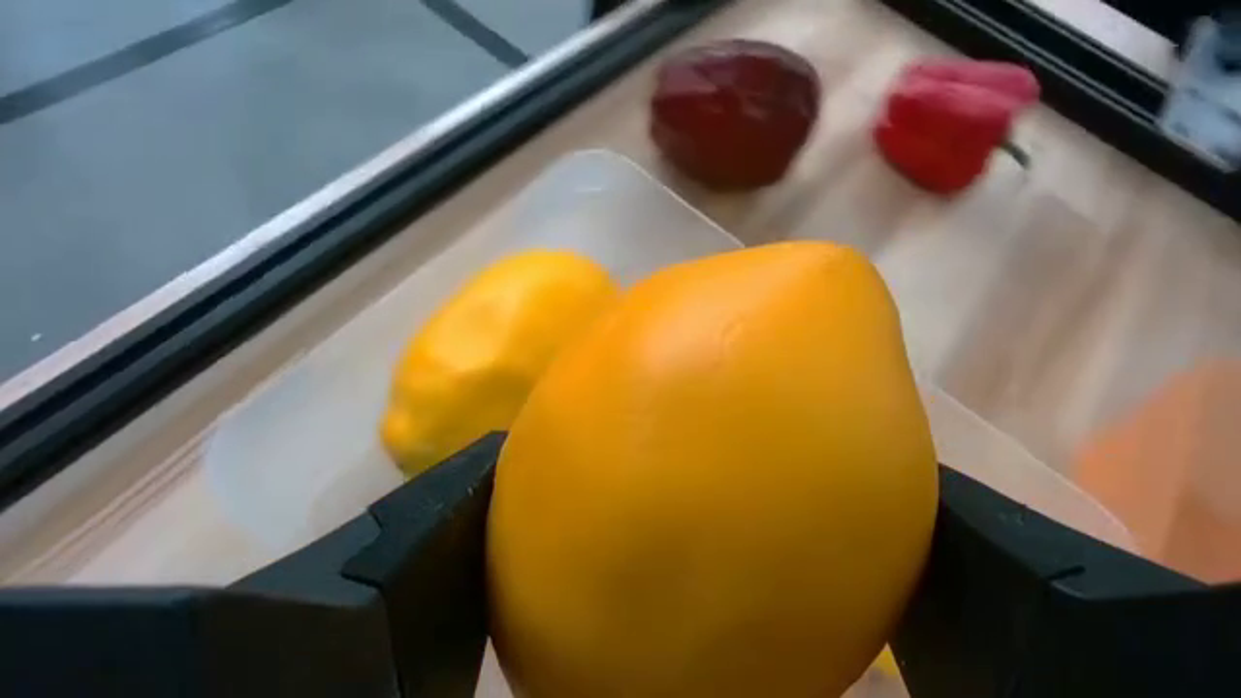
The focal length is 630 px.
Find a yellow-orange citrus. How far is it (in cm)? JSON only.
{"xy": [718, 466], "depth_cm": 6.7}
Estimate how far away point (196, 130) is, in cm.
134.0
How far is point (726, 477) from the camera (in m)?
0.066
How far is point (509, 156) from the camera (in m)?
0.330
